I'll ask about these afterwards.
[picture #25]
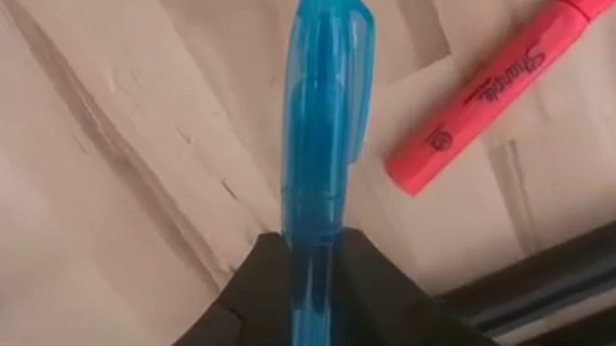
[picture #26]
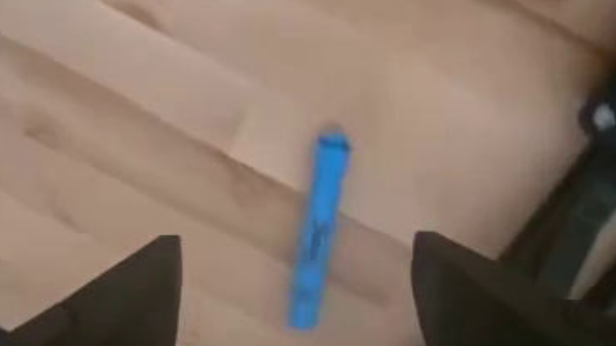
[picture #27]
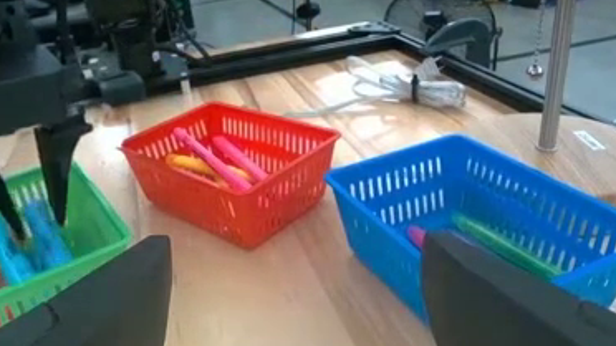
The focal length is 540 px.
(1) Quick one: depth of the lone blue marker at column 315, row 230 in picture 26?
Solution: 30.2 cm.
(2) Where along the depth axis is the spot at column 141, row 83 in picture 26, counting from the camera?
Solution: 29.0 cm.
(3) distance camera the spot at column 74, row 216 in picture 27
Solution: 41.5 cm.
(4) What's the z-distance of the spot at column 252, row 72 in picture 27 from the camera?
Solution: 75.0 cm.
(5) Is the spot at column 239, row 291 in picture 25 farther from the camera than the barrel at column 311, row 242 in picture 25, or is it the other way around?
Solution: The barrel at column 311, row 242 in picture 25.
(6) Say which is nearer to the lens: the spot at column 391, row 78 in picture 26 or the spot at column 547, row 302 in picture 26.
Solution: The spot at column 547, row 302 in picture 26.
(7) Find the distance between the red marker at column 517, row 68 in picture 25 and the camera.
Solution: 21.5 cm.
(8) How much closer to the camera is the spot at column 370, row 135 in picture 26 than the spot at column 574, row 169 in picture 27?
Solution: 9.9 cm.
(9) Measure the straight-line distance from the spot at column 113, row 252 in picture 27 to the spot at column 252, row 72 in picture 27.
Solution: 48.7 cm.
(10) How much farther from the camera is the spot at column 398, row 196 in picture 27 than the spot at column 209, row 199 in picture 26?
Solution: 7.2 cm.
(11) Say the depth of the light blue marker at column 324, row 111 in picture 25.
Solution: 9.7 cm.
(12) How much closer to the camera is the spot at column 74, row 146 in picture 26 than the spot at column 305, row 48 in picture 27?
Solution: 48.8 cm.
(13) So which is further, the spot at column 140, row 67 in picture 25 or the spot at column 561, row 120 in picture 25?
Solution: The spot at column 561, row 120 in picture 25.
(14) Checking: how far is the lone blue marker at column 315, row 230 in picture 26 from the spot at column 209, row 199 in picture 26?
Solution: 6.6 cm.
